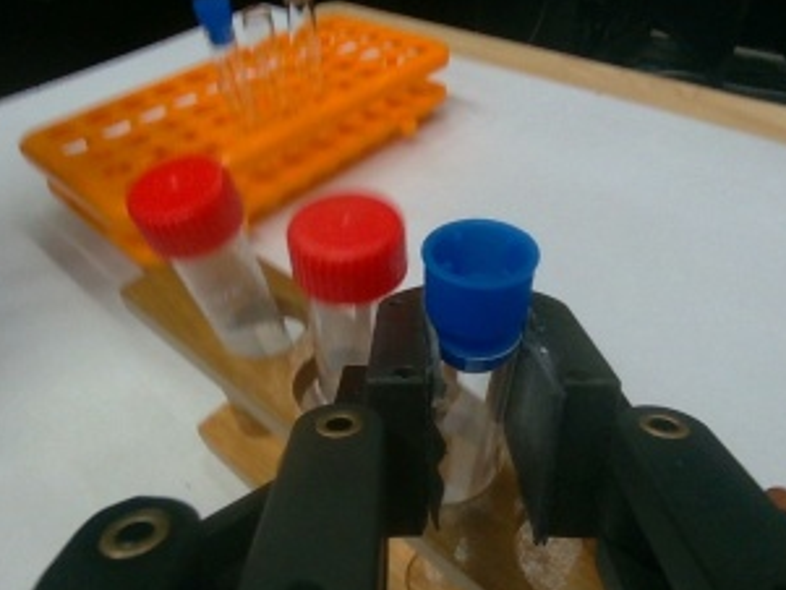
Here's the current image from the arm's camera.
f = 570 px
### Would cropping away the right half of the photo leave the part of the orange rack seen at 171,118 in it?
yes

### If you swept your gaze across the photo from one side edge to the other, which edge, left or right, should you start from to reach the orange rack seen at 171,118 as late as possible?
right

